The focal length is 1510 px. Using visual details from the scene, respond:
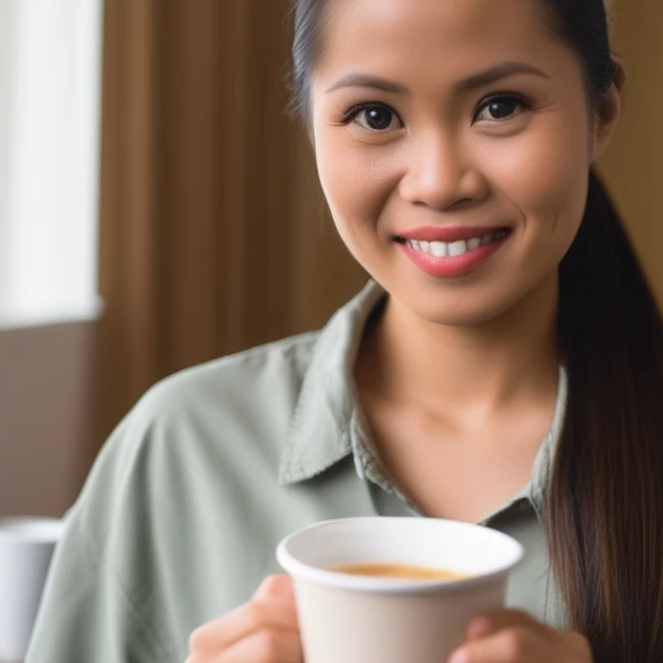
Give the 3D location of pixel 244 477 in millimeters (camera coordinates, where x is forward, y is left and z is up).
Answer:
(1195, 69, -115)

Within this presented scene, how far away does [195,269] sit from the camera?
253cm

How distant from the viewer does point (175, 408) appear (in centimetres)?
122

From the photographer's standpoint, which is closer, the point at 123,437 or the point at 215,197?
the point at 123,437

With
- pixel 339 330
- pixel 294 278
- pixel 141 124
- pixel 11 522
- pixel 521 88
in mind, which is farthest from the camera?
pixel 294 278

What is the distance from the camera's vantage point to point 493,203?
1.06 m

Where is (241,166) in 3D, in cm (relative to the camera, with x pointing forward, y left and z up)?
(264, 16, 29)

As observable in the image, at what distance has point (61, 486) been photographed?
2145mm

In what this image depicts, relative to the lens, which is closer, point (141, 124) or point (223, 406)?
point (223, 406)

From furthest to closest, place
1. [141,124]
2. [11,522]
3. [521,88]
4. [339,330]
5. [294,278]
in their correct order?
[294,278] → [141,124] → [11,522] → [339,330] → [521,88]

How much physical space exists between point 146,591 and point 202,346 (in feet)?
4.56

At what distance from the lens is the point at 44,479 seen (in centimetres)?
211

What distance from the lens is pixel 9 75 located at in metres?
2.22

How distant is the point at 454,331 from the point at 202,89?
4.58 ft

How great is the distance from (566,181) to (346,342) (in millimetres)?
261

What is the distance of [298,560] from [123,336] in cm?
146

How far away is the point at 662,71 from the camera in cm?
542

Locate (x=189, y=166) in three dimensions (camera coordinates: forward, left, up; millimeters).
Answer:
(2495, 232, 270)

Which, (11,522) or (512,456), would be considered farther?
(11,522)

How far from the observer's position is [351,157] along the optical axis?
108cm

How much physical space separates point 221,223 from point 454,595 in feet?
6.13

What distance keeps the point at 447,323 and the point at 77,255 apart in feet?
4.21

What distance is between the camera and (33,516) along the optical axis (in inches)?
82.6
